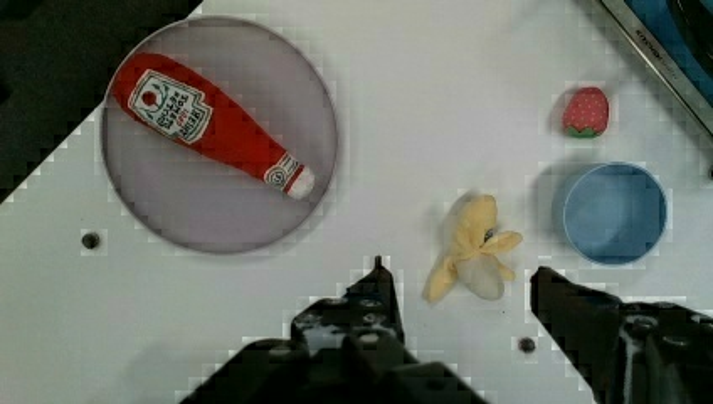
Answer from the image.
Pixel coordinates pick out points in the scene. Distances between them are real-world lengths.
How far from the spot at 106,214 is the spot at 619,115? Answer in a sentence. Answer: The straight-line distance between the spot at 619,115 and the spot at 106,214 is 57.1 centimeters.
Out of the spot at 106,214 and the spot at 649,357, which one is the farther away? Answer in a sentence. Answer: In terms of distance to the camera, between the spot at 106,214 and the spot at 649,357 the larger belongs to the spot at 106,214.
Depth to the spot at 495,180, please. Tell me briefly. Answer: The spot at 495,180 sits 57.2 centimeters from the camera.
